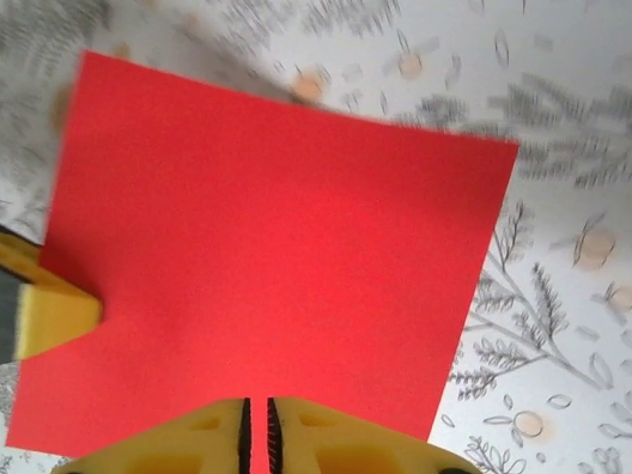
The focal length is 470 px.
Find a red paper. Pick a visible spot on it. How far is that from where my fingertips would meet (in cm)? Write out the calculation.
Where the fingertips would meet: pixel (259, 418), depth: about 9.3 cm
Red paper: pixel (272, 249), depth: about 21.0 cm
Ahead = object depth - fingertip depth = 21.0 - 9.3 = 11.7 cm
Right of the fingertips: about 0.7 cm
Down from the fingertips: about -3.1 cm
Total distance = sqrt(ahead^2 + right^2 + down^2) = sqrt(11.7^2 + 0.7^2 + (-3.1)^2) = 12.1 cm
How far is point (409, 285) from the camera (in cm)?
19.1
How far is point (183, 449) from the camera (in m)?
0.07
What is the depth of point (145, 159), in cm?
21.1
